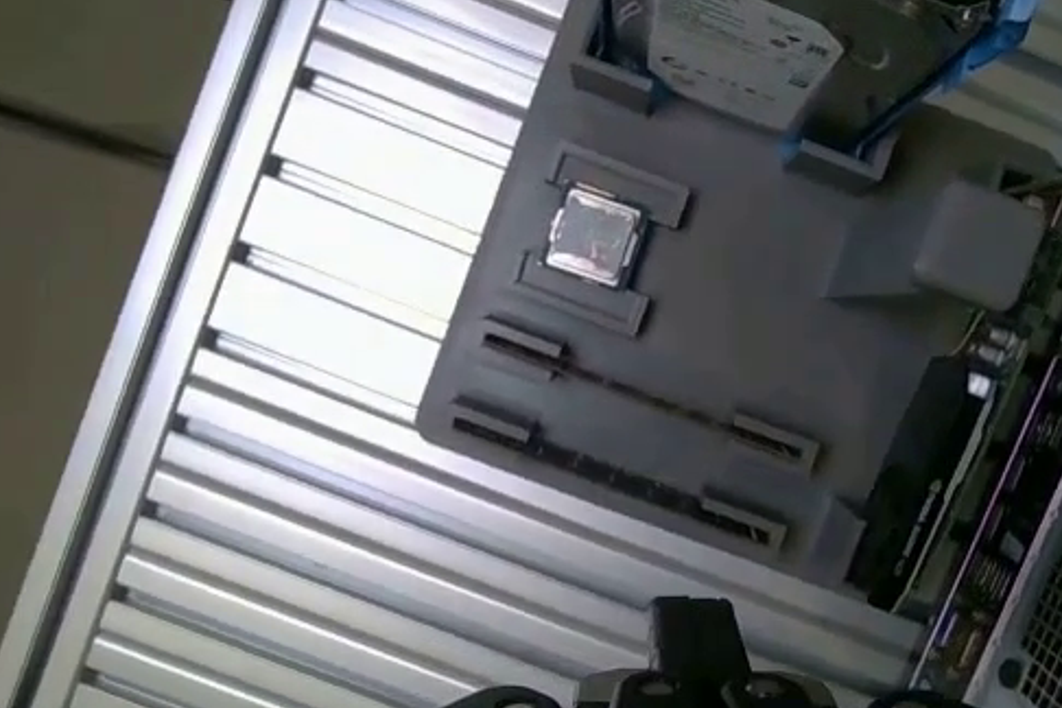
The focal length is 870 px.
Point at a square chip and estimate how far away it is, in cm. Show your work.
Pixel: (593, 241)
Edges: (554, 222), (634, 250)
Size in pixels = √((634 - 554)² + (250 - 222)²) = 85 px
True size ≈ 3.4 cm
Distance = focal length × true size / size in pixels = 870 × 3.4 / 85 = 34.8 cm
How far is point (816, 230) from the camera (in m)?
0.358
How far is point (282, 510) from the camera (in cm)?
37.2
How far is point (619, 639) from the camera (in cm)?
37.4
